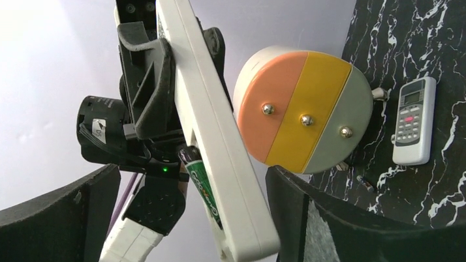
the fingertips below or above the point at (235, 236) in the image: Above
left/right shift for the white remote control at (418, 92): Right: 33 cm
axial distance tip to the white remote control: 24 cm
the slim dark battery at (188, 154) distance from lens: 14 cm
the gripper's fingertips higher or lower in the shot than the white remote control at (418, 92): Lower
